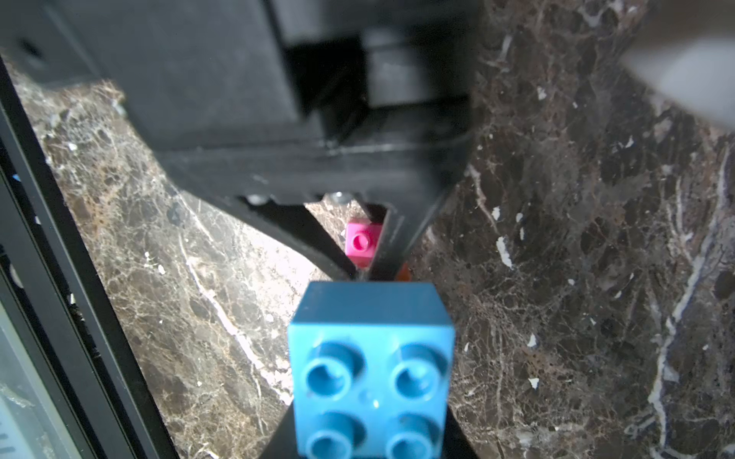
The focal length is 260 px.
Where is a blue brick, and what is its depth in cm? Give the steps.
Location: (371, 333)
Edges: (292, 370), (450, 370)
Apparent size = 450 - 292 = 158 px
Actual size ≈ 3.2 cm
Depth = focal length * actual size / apparent size = 260 * 3.2 / 158 = 5.3 cm
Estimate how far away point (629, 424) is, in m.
0.171
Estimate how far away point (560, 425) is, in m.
0.173
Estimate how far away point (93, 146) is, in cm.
14.5
